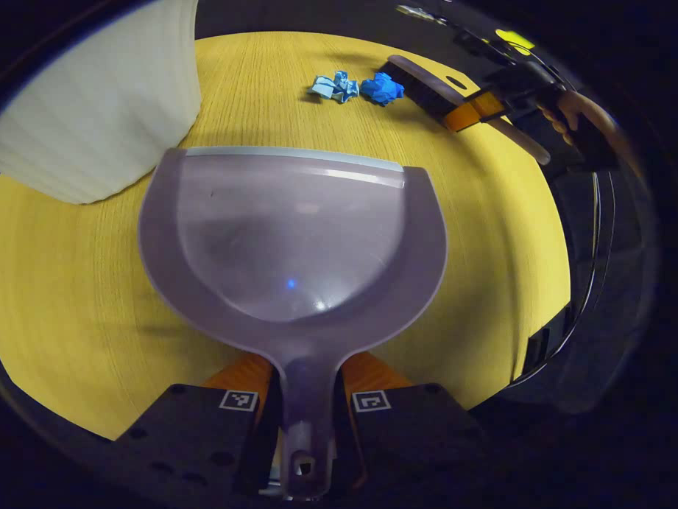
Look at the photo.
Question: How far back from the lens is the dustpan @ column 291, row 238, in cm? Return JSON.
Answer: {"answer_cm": 15.5}

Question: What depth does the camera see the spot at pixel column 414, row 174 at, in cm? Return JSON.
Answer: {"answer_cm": 17.7}

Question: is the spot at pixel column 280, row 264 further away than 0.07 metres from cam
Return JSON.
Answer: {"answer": true}

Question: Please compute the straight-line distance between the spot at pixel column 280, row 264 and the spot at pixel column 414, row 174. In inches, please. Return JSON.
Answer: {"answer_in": 5.3}

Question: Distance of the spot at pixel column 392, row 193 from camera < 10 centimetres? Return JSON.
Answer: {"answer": false}

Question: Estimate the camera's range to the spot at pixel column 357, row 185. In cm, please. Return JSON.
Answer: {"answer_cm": 17.1}

